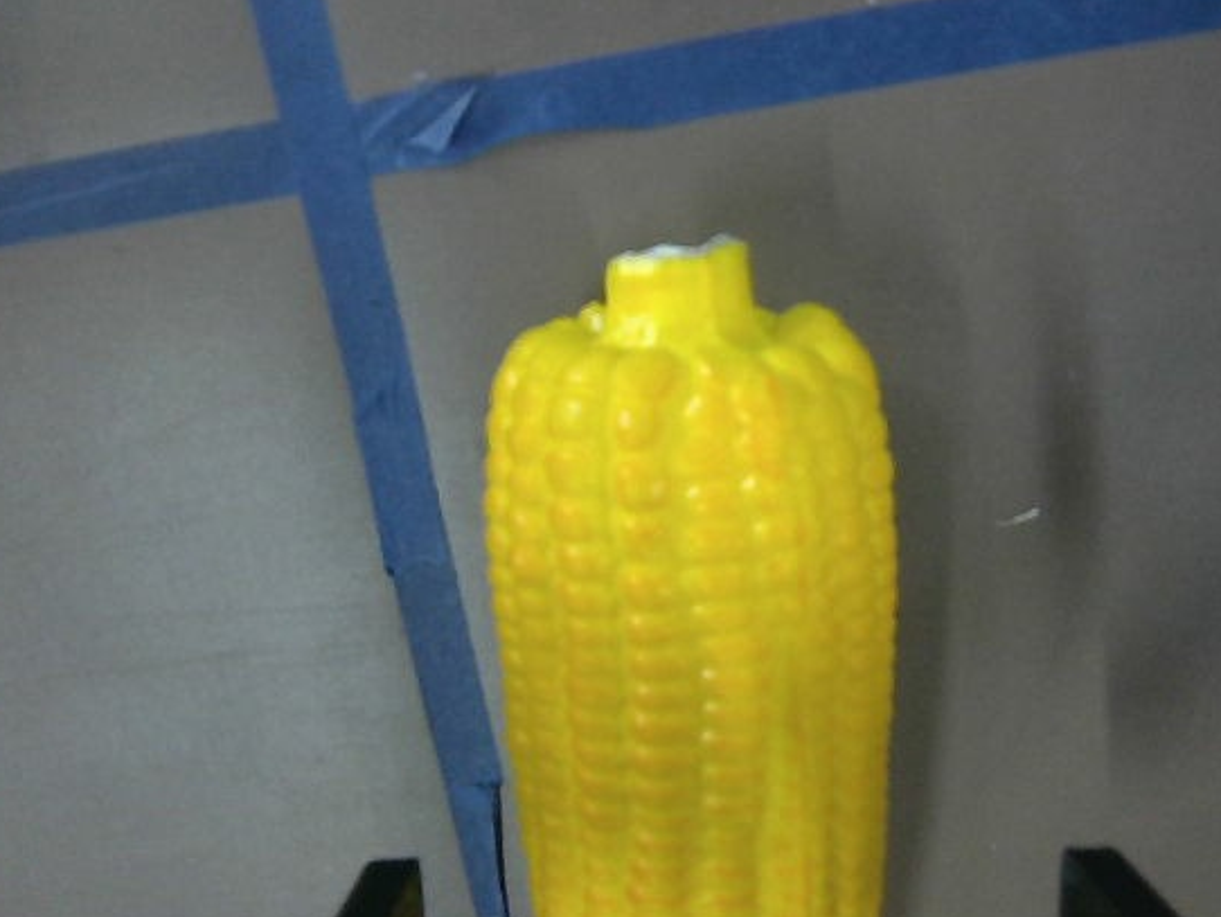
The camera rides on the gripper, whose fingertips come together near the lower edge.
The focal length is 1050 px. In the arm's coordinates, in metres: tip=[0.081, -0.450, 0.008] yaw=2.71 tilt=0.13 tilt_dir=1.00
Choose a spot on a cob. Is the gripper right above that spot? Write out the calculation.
Cob: pixel (690, 496)
Going straight down, the gripper lands at: (735, 878)
Offset right in the image ~ -0.006 m
Offset up in the image ~ 0.068 m
Image right, in the arm's axes = (cos(yaw), sin(yaw)) = (cos(2.71), sin(2.71)) = (-0.908, 0.418)
Image up, in the arm's axes = (-sin(yaw), cos(yaw)) = (-0.418, -0.908)
Move = offset right * image right + offset up * image up = -0.006 * (-0.908, 0.418) + 0.068 * (-0.418, -0.908) = (-0.023, -0.064) m
Goal = tip + move = (0.081, -0.450) + (-0.023, -0.064) = (0.058, -0.514) m
Length of the move = sqrt((-0.023)**2 + (-0.064)**2) = 0.068 m
Lined up (within 0.02 m)? 0.068 >= 0.02, so no
